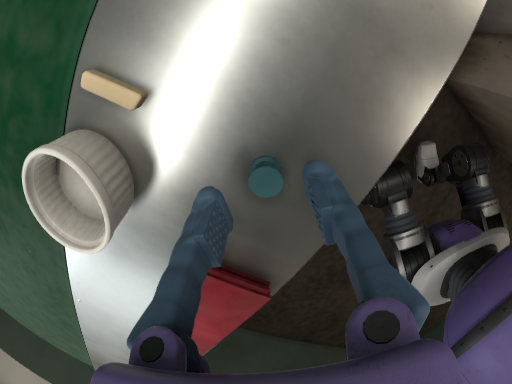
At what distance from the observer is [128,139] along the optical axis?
0.513 feet

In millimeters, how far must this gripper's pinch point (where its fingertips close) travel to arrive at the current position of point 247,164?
38

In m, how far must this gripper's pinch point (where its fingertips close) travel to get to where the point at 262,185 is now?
0.02

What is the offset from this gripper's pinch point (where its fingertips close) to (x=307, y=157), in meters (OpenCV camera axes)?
(0.030, -0.026, 0.025)

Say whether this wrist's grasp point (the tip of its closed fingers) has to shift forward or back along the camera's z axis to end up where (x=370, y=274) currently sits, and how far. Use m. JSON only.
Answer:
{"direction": "back", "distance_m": 0.073}

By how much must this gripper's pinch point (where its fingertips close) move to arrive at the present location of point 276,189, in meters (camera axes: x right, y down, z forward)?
(0.008, -0.004, 0.018)

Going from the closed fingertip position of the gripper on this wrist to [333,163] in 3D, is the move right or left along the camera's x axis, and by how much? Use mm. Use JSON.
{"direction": "right", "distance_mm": 49}

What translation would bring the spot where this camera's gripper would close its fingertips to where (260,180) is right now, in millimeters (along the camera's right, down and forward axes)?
(-3, -10, 15)

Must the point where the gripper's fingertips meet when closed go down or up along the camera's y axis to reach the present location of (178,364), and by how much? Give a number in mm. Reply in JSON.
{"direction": "down", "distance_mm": 45}

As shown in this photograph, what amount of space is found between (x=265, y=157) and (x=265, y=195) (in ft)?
0.08

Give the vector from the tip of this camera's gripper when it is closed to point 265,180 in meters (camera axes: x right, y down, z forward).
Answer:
(0.000, -0.010, 0.015)

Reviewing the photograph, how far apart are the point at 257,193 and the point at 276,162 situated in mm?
25

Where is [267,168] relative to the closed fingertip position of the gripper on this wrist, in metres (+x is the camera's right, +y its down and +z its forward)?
(0.002, -0.017, 0.010)

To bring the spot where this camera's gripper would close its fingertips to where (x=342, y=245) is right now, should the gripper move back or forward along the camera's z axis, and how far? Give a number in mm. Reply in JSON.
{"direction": "back", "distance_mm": 47}

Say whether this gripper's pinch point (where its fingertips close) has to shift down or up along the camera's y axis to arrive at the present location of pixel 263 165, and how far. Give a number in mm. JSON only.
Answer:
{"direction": "up", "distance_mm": 20}

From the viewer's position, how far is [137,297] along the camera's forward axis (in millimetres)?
260

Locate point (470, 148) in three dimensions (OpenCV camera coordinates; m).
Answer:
(0.709, -0.144, 0.570)

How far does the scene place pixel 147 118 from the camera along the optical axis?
14.9cm

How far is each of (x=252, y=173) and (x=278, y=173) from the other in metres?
0.02

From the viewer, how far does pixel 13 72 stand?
122 millimetres
